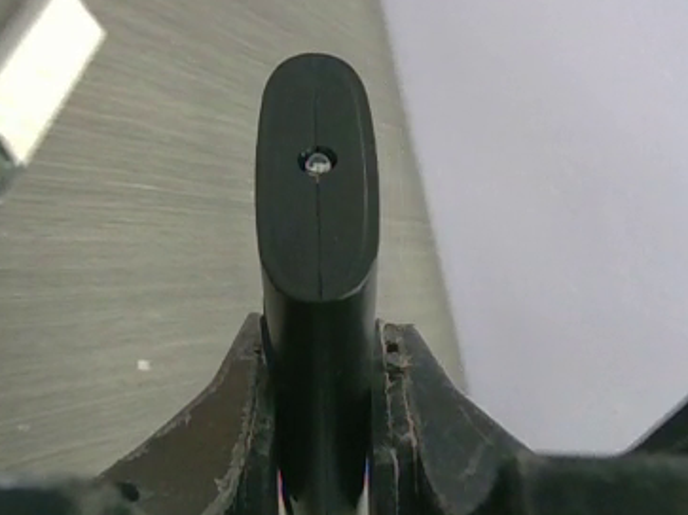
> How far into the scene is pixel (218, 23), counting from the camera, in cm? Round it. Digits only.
55
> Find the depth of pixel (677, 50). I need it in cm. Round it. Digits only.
82
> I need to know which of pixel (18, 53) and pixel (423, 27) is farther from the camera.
pixel (423, 27)
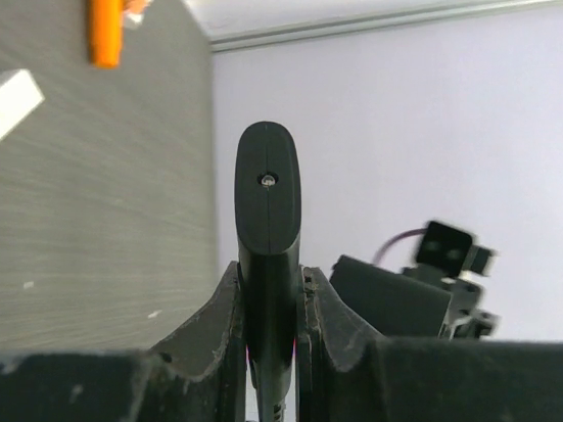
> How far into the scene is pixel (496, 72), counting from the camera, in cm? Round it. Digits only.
89
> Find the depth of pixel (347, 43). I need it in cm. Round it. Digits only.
96
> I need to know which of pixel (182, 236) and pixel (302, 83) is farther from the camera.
pixel (302, 83)
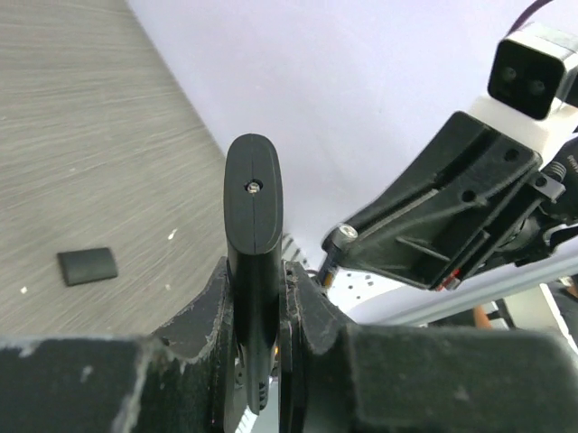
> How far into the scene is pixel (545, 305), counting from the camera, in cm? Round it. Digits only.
88
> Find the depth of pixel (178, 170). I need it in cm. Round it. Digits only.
67
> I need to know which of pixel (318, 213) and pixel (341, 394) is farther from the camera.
pixel (318, 213)
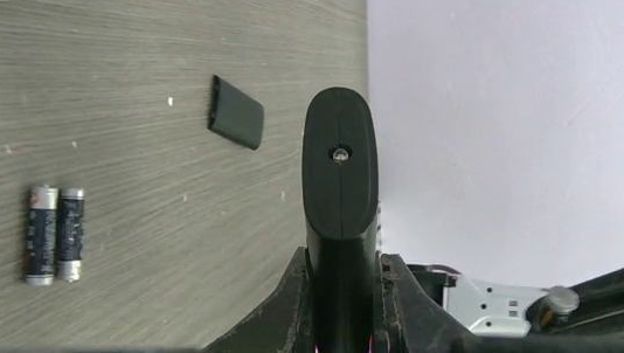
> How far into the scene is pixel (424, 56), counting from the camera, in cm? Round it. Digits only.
80
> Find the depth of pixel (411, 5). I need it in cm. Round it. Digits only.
79
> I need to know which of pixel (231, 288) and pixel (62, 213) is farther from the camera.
pixel (231, 288)
